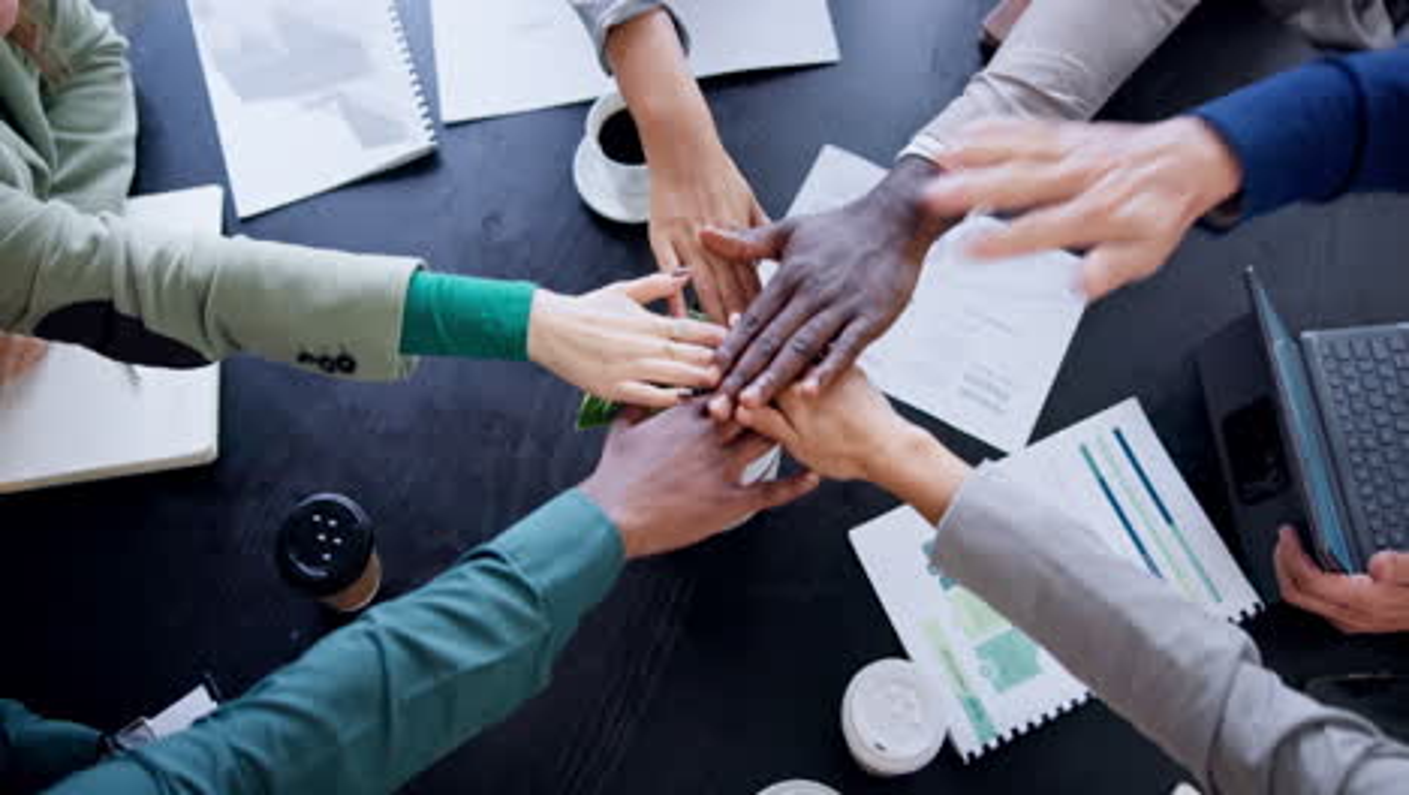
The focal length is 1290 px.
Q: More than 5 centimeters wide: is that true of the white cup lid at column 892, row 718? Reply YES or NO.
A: YES.
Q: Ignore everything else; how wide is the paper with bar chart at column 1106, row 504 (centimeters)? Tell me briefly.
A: 23.2 centimeters
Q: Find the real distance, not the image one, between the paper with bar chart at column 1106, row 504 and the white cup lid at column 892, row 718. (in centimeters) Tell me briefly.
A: Approximately 23.2 centimeters.
